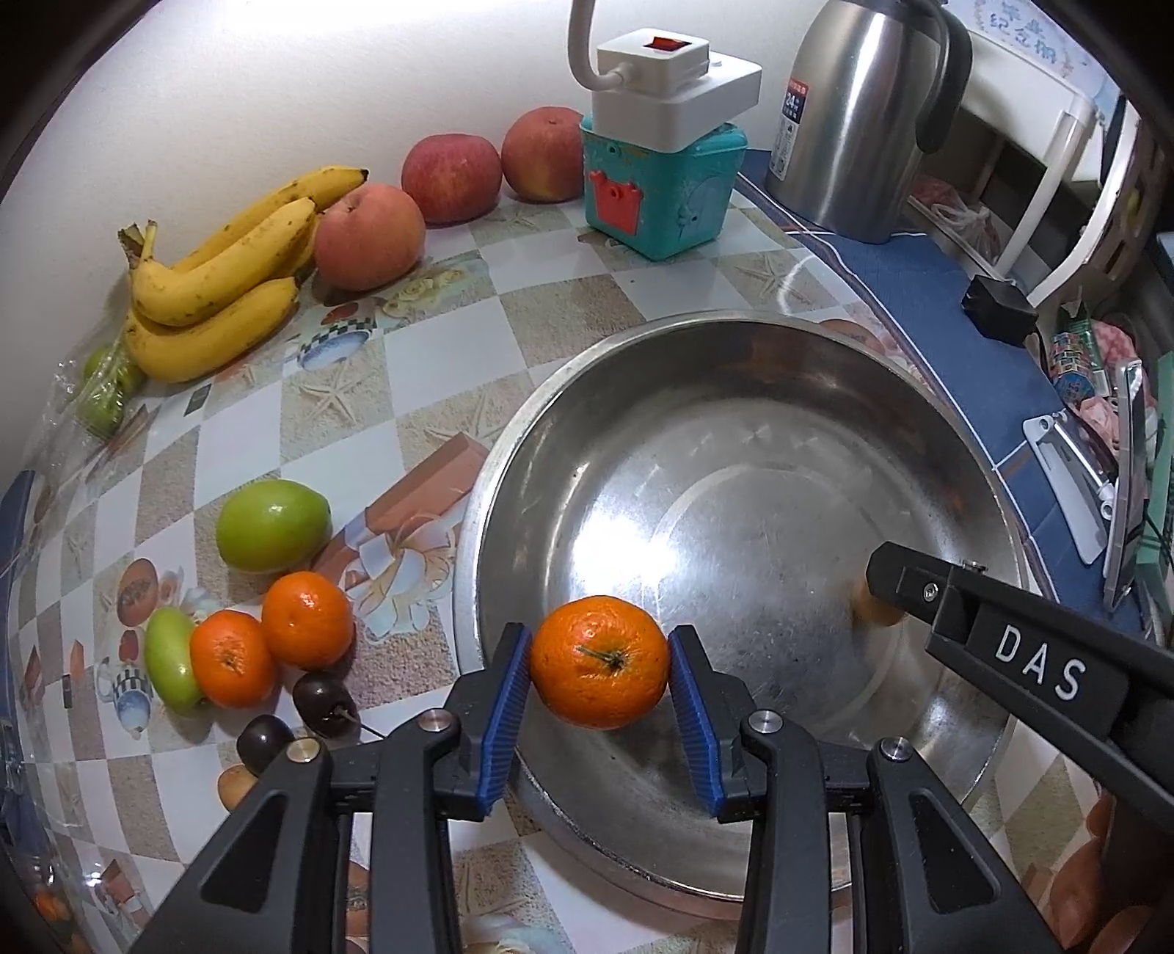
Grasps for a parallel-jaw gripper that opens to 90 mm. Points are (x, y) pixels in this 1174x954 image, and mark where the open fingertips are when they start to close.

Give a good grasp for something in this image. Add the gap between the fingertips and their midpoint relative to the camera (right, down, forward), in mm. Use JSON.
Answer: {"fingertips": [[234, 586], [320, 472]], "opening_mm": 67, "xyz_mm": [-141, 6, 162]}

